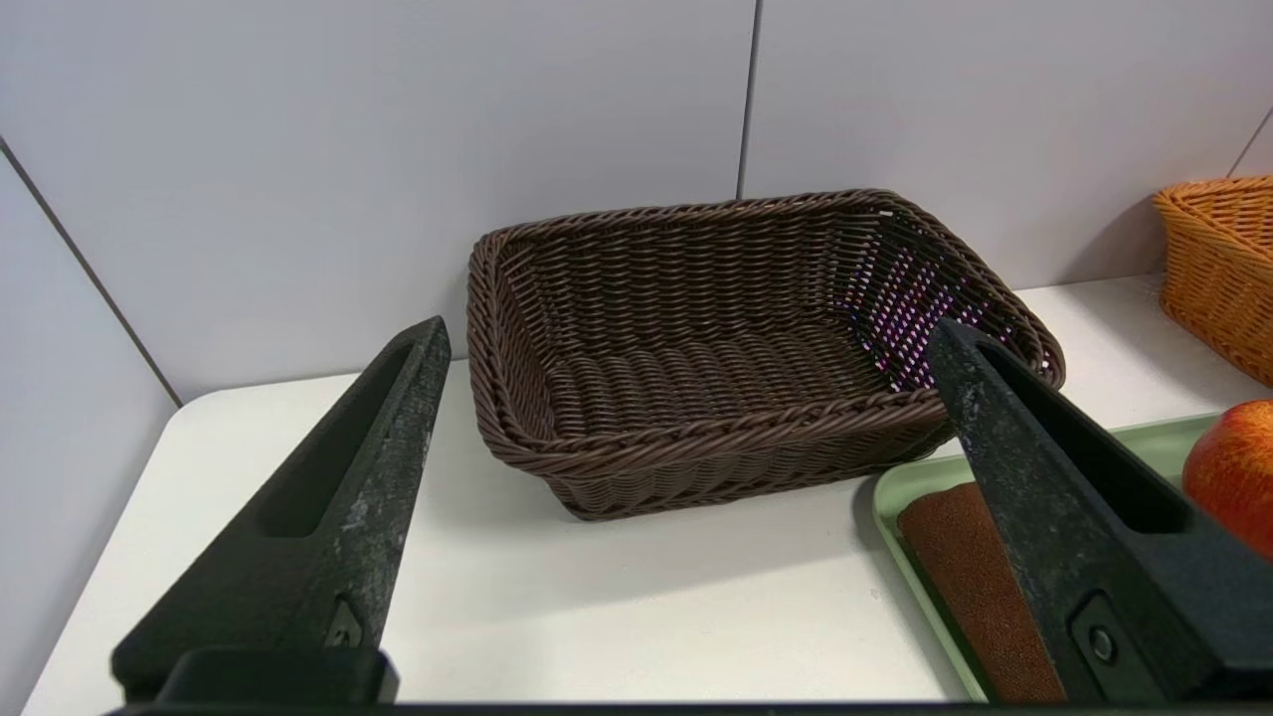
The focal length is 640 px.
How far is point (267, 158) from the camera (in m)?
0.364
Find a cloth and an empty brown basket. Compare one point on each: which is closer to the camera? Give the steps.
Cloth: at (980, 587), depth ≈ 29.0 cm
Empty brown basket: at (746, 349), depth ≈ 46.6 cm
Comparison: 29.0 < 46.6
Closer: cloth
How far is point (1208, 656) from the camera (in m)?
0.061
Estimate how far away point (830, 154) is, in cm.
42.6
